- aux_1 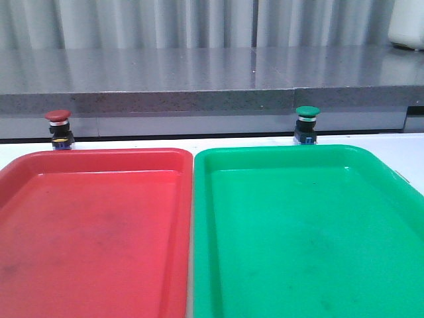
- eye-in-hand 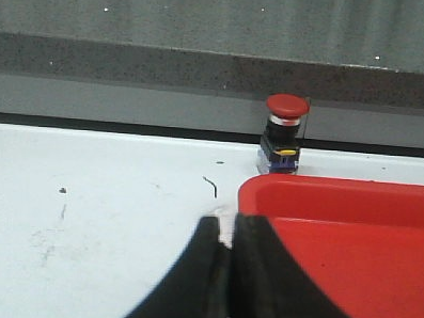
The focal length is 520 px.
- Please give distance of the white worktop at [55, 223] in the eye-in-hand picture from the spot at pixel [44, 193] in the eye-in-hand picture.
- About 0.043m apart.
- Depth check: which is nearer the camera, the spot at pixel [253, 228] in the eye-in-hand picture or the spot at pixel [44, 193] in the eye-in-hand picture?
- That's the spot at pixel [253, 228] in the eye-in-hand picture.
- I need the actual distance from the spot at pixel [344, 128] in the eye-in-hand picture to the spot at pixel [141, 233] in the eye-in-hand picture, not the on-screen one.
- Best guess: 0.255m.
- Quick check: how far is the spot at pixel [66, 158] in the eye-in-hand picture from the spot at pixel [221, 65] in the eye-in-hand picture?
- Best guess: 0.170m.
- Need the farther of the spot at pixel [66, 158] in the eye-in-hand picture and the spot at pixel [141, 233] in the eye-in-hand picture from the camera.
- The spot at pixel [66, 158] in the eye-in-hand picture is deeper.
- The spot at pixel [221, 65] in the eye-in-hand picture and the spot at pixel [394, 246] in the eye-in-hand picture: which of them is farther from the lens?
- It would be the spot at pixel [221, 65] in the eye-in-hand picture.
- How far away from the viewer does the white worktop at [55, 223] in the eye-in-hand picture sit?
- Roughly 0.407m.
